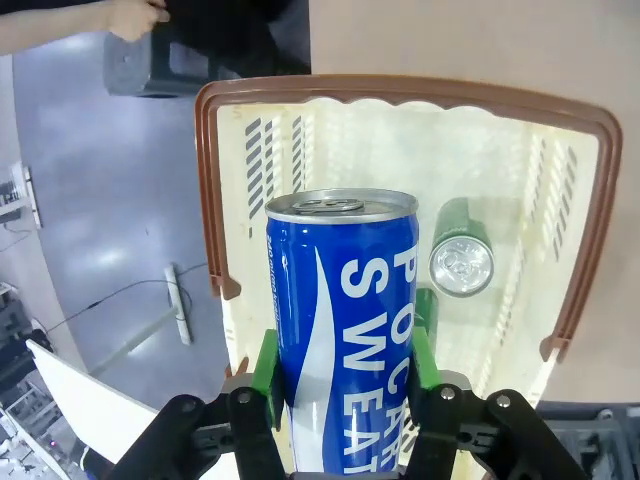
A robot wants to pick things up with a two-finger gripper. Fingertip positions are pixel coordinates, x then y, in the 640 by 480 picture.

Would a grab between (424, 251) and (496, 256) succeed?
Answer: Yes

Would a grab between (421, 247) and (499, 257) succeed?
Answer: Yes

